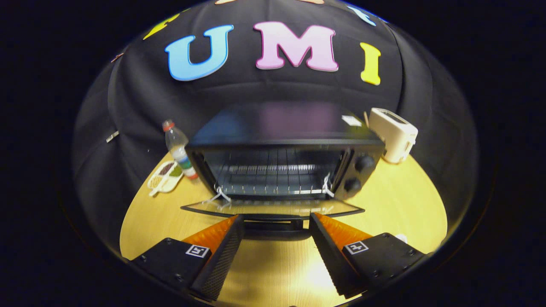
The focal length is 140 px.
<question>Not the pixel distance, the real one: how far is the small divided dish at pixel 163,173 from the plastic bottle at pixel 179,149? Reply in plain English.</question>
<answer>Straight-line distance, the small divided dish at pixel 163,173 to the plastic bottle at pixel 179,149: 22.9 cm.</answer>
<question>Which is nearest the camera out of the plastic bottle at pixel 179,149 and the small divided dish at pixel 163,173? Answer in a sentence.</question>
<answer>Between the plastic bottle at pixel 179,149 and the small divided dish at pixel 163,173, the one that comes first in depth is the plastic bottle.</answer>
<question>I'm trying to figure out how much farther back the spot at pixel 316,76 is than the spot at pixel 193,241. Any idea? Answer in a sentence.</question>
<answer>The camera's distance to the spot at pixel 316,76 is greater than its distance to the spot at pixel 193,241 by 43.7 cm.</answer>
